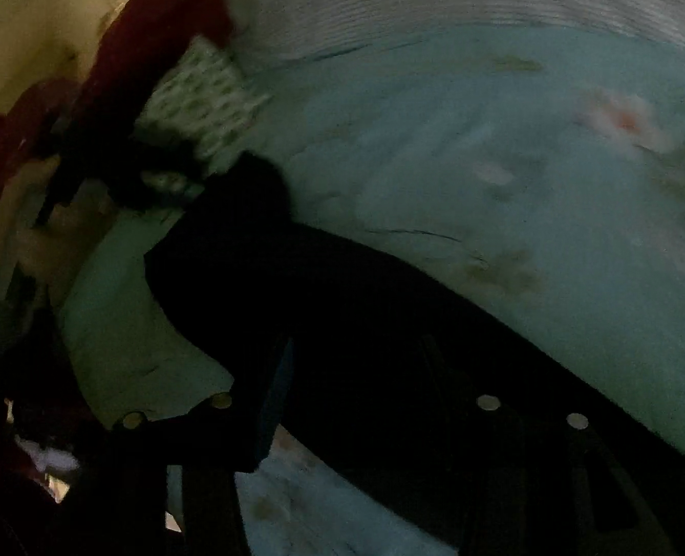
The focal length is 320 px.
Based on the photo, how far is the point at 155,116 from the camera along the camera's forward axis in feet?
1.452

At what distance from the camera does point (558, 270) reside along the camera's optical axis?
0.569 ft

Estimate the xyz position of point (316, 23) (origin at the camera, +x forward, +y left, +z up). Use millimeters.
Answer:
(403, 50, 428)

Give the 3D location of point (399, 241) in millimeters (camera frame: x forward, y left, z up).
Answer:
(251, -46, 29)

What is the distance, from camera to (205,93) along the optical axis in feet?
1.534

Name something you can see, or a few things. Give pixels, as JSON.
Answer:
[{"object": "pants", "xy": [356, 312]}]

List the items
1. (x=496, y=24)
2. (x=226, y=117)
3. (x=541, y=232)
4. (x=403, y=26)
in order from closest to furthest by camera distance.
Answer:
(x=541, y=232), (x=496, y=24), (x=403, y=26), (x=226, y=117)

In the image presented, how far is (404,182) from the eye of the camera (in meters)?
0.280

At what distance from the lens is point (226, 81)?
1.571ft

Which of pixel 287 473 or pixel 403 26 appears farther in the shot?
pixel 403 26

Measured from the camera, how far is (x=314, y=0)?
1.178 feet

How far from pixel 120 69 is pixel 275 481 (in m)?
0.680

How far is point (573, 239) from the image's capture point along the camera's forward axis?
17.6 centimetres

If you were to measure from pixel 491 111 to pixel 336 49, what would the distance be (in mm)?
335

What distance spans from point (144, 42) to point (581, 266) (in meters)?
0.712

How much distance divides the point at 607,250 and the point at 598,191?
0.054m

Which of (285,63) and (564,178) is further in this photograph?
(285,63)

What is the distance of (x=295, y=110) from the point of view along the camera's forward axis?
434mm
